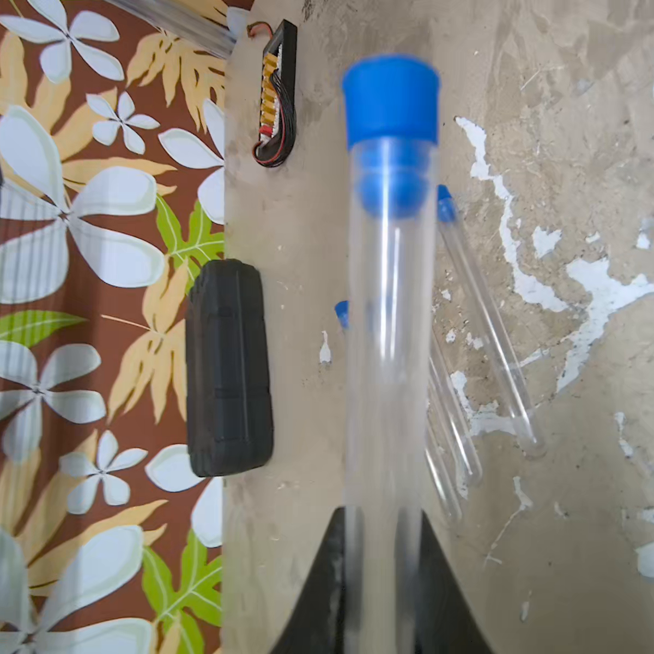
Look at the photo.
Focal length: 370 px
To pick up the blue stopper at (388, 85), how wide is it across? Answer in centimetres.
1.5 cm
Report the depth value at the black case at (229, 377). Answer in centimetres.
42.0 cm
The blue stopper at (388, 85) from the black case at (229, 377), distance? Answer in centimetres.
41.3 cm
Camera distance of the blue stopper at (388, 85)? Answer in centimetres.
5.7 cm
